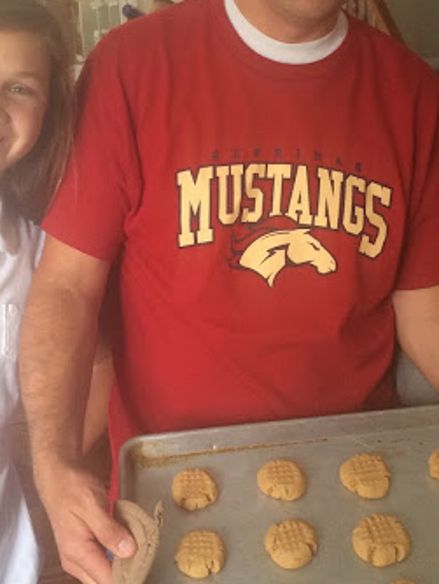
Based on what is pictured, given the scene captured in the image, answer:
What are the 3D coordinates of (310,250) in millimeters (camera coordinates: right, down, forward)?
(137, -62, 1233)

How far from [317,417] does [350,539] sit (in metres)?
0.19

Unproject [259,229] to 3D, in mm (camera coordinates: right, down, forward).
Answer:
(60, -93, 1226)

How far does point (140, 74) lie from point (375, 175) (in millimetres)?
386

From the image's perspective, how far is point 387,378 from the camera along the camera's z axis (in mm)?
1383

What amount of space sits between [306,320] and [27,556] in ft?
1.75

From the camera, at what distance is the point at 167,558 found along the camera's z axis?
1079mm

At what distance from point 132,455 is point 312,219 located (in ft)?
1.43

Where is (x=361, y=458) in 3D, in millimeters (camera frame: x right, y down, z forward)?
(205, 240, 1194)

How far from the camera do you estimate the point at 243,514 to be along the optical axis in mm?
1134

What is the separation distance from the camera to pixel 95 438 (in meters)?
1.45

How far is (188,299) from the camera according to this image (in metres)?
1.22

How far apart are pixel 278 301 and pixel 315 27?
419 mm

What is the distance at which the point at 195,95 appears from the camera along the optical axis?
120 centimetres

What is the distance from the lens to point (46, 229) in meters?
1.19

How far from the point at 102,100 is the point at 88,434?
1.90 feet

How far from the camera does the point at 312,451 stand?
1222 millimetres

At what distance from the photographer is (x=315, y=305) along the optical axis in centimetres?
124
